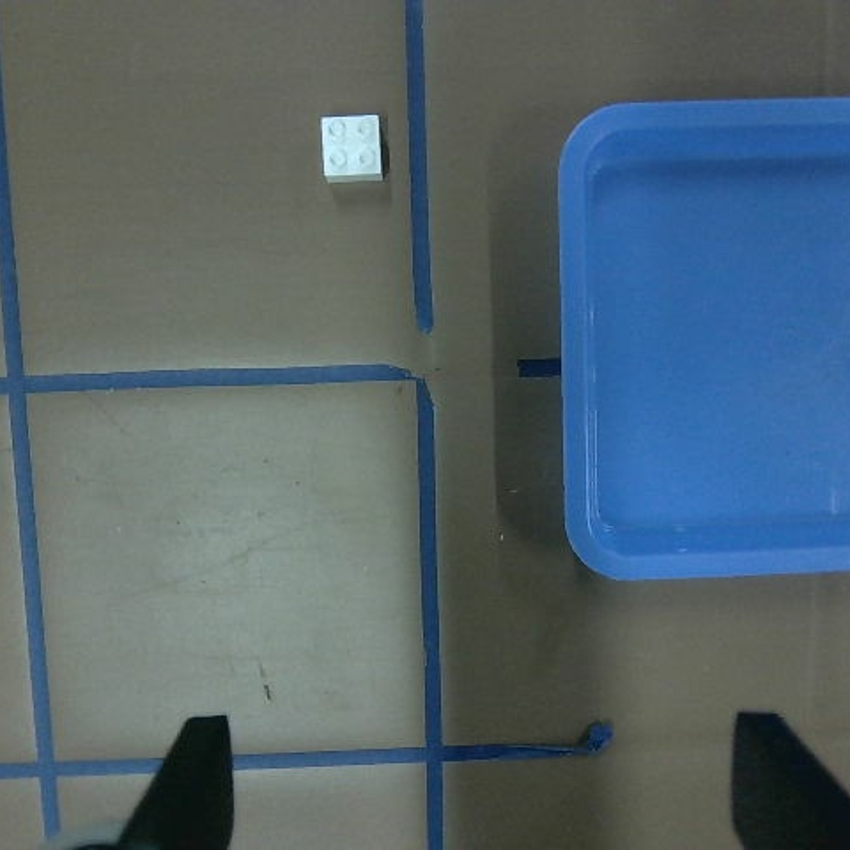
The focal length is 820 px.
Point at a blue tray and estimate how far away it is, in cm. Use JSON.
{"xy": [774, 257], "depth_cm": 48.7}
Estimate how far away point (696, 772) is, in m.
0.52
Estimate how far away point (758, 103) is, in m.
0.45
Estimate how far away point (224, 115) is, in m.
0.47
